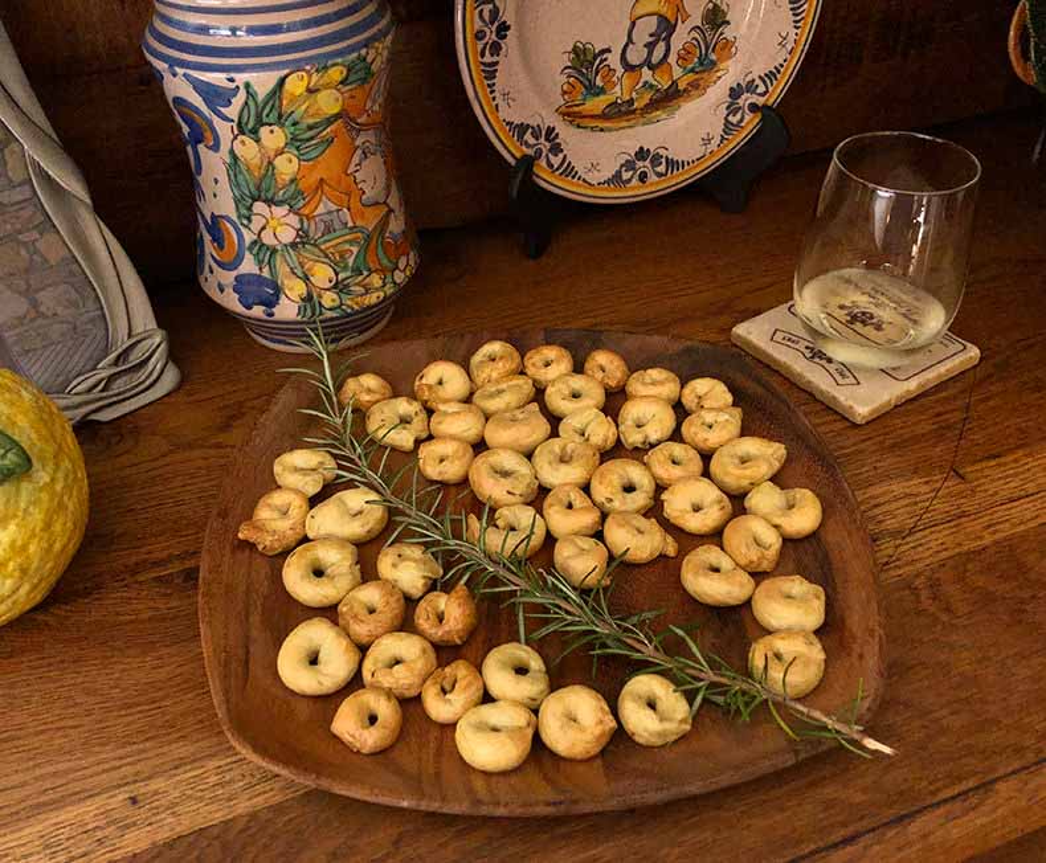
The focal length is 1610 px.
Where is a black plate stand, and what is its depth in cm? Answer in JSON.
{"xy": [715, 183], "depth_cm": 108.7}
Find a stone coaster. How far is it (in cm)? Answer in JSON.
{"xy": [846, 380], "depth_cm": 92.4}
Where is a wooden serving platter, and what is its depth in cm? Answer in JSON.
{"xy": [656, 584], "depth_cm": 80.1}
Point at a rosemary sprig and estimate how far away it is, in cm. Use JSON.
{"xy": [554, 590], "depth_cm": 78.6}
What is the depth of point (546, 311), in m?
1.01
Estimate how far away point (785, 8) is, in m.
1.01
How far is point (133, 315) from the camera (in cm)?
93.1
